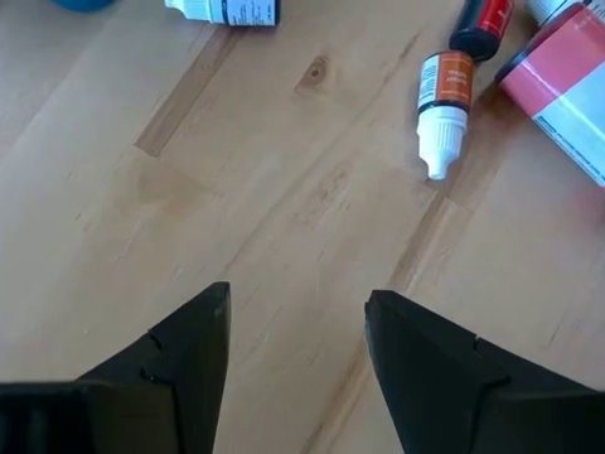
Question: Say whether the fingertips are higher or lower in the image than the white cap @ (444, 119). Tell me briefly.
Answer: The fingertips are lower in the image.

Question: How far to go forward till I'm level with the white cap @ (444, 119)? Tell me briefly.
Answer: Still 5.9 cm.

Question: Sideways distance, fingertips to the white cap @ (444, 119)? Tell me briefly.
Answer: Estimate: 5.6 cm right.

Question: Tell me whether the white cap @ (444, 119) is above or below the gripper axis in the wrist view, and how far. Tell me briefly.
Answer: Around 4.3 cm up, I think.

